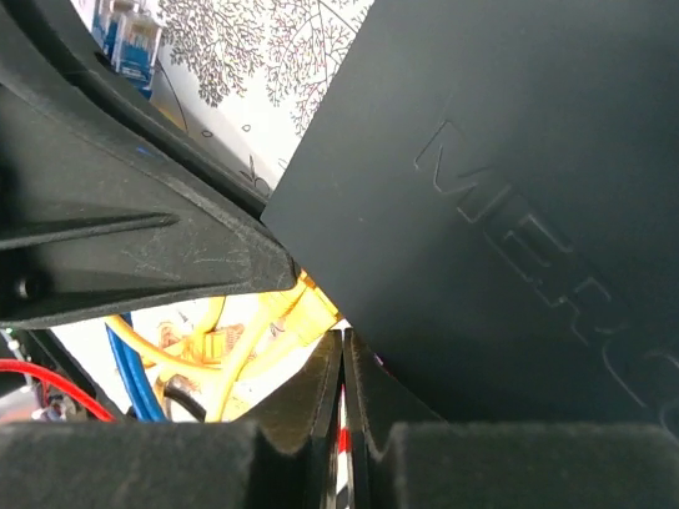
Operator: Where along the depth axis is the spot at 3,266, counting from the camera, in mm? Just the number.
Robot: 126
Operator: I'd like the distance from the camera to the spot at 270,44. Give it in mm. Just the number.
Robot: 141
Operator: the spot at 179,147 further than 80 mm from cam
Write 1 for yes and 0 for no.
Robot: 1
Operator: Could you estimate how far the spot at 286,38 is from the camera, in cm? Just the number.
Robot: 13.7
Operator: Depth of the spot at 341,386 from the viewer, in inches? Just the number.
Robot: 4.2
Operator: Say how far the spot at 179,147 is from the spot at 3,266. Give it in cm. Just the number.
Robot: 5.5
